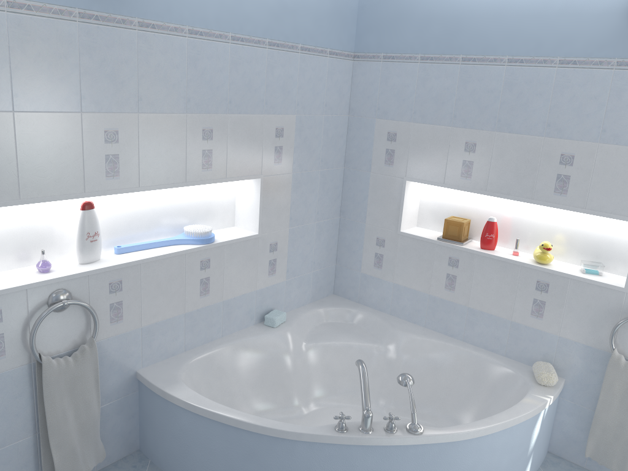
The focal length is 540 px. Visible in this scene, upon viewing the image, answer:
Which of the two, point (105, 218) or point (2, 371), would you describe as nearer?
point (2, 371)

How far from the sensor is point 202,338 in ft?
9.57

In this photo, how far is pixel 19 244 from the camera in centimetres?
226

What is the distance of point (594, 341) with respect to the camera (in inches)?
107

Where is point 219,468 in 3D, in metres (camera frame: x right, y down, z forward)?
(-0.42, 1.03, 2.42)

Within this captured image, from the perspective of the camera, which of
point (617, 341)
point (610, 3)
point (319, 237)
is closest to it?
point (610, 3)

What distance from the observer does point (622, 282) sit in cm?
268

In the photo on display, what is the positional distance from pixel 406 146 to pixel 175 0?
1.53 meters

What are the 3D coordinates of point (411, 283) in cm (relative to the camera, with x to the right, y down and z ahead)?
(60, 29, 336)

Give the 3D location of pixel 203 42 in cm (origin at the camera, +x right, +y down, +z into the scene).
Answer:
(-51, -89, 250)

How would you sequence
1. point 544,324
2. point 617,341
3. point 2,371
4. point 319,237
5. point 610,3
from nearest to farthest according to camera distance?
1. point 2,371
2. point 610,3
3. point 617,341
4. point 544,324
5. point 319,237

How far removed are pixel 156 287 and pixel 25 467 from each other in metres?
0.92

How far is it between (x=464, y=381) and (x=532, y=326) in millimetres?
492

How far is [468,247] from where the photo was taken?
310 centimetres

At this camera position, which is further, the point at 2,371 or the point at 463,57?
the point at 463,57

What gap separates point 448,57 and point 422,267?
1208 millimetres

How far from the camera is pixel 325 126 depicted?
3310 millimetres

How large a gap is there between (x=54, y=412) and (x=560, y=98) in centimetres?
270

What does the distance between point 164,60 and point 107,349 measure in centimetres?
132

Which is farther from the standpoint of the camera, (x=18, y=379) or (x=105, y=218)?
(x=105, y=218)

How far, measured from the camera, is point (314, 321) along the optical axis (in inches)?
137

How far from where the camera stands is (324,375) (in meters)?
3.24

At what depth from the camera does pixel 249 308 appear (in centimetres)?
315
